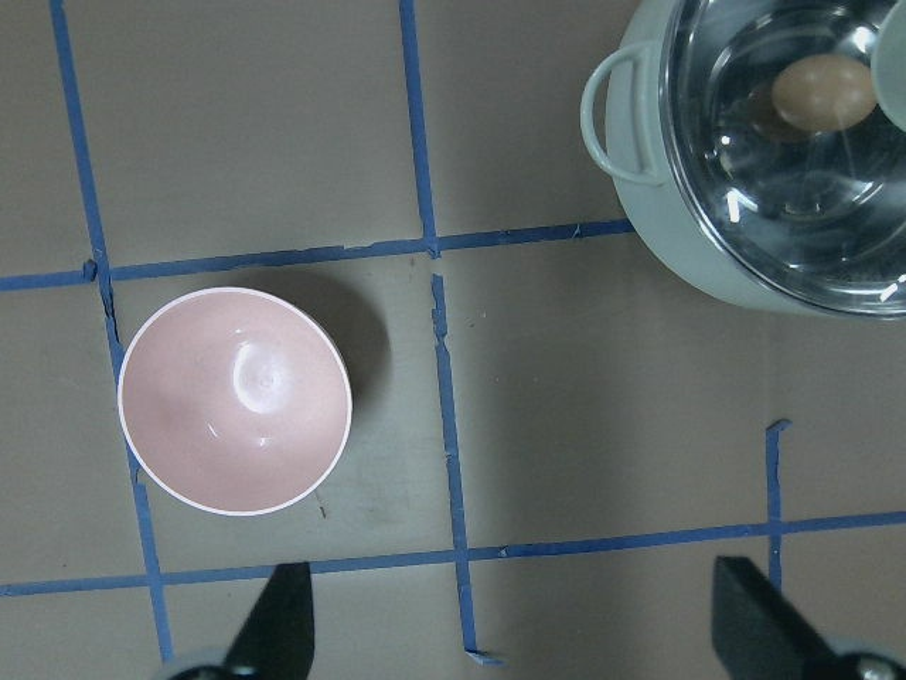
Is the egg at [823, 92] inside 20 centimeters of the manipulator's finger tips? Answer yes or no.
=> No.
Would you say the lid at [787, 162] is left or right of the gripper?
=> It's right for the lid at [787, 162].
Determine the axial distance between the fingertips and the lid at [787, 162]. In centimeters, please. Roughly is fine.
=> 26 centimeters.
